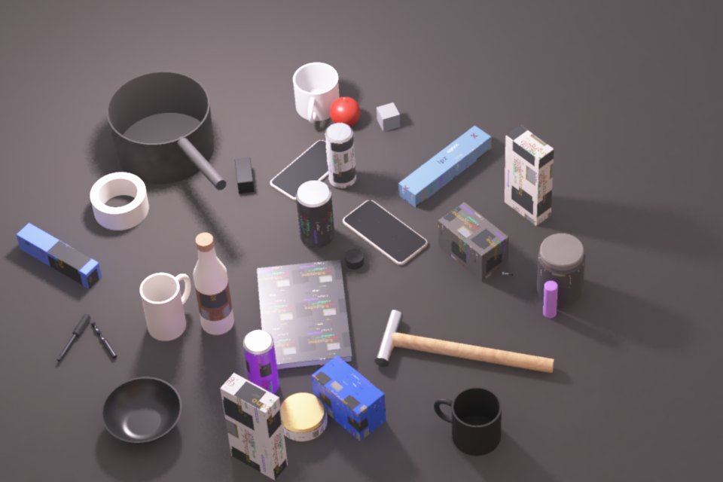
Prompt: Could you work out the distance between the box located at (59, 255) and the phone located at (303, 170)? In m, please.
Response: 0.50 metres.

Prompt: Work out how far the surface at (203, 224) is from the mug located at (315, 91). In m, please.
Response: 0.40 metres.

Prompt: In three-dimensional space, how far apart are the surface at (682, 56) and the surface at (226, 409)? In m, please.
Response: 1.30 metres.

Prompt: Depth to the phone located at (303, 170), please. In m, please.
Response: 3.75 metres.

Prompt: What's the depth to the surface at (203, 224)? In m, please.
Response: 3.68 metres.

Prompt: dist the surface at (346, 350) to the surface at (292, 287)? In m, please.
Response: 0.18 metres.

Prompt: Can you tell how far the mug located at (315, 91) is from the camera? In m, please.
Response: 3.89 metres.

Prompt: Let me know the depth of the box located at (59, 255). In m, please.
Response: 3.59 metres.

